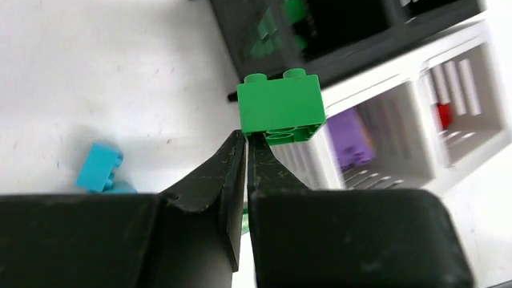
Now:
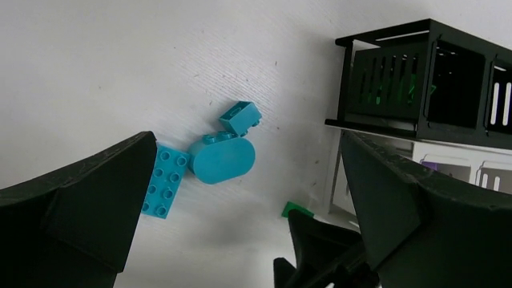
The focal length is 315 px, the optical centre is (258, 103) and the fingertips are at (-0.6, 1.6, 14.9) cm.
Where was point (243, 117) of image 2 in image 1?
[94, 168]
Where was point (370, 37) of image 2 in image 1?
out of view
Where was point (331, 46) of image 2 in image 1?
[185, 6]
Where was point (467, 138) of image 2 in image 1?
[385, 46]
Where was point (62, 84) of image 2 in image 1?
out of view
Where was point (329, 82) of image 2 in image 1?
[208, 49]
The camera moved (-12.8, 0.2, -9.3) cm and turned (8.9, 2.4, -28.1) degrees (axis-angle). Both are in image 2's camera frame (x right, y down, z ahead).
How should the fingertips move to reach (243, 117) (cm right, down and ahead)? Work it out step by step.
Match in image 1: (94, 168)
Lens distortion: small
With the camera's turn undone = (94, 168) rotated by (-8.9, -2.4, 28.1) degrees = (49, 127)
Disparity in x = 49 - 243 = -194 px
Pixels from centre = 49 - 258 = -209 px
Depth = (focal length × move right - pixels from centre × move ahead) / disparity = (315 × (-12.8) - (-209) × (-9.3)) / (-194) = (-4032 - 1943.7) / (-194) = -5975.7 / (-194) = 30.8 cm
Right of the camera = (x - centre x) × depth / focal length = (243 - 258) × 30.8 / 315 = -1.5 cm
Down from the camera = (y - centre y) × depth / focal length = (117 - 103) × 30.8 / 315 = 1.4 cm
Offset = (right, down, depth) - fingertips = (-1.5, 1.4, 30.8) - (-0.6, 1.6, 14.9) = (-0.9, -0.2, 15.9) cm
Between the fingers? no
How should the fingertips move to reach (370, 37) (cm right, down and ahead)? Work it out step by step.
Match in image 1: out of view, so can't triangulate
Estimated depth ≈ 35.4 cm
Right of the camera = (x - centre x) × depth / focal length = (370 - 258) × 35.4 / 315 = 12.6 cm
Down from the camera = (y - centre y) × depth / focal length = (37 - 103) × 35.4 / 315 = -7.4 cm
Offset = (right, down, depth) - fingertips = (12.6, -7.4, 35.4) - (-0.6, 1.6, 14.9) = (13.2, -9.0, 20.5) cm
Between the fingers? no
